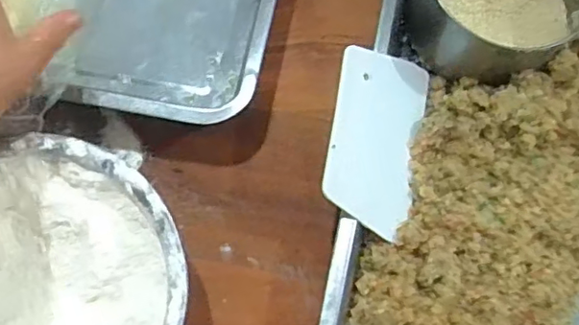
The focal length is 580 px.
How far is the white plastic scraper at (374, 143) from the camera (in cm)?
45.8
